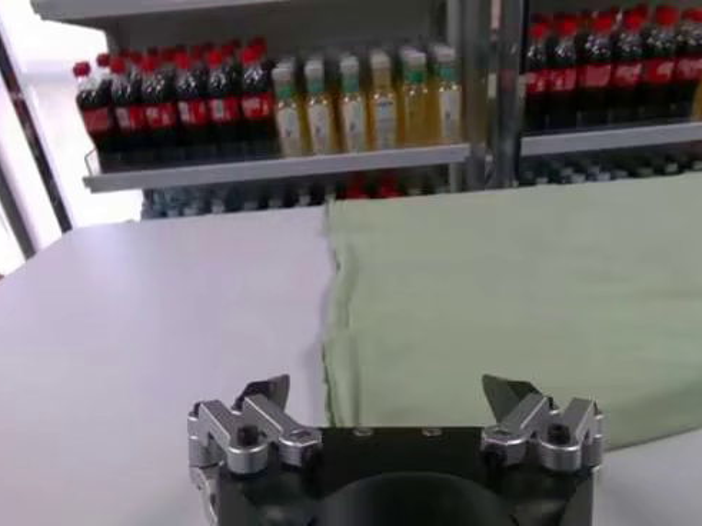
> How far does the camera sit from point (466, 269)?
16.5 in
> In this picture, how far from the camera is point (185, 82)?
40.4 in
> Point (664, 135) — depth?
41.9 in
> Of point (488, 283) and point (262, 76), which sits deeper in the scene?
point (262, 76)
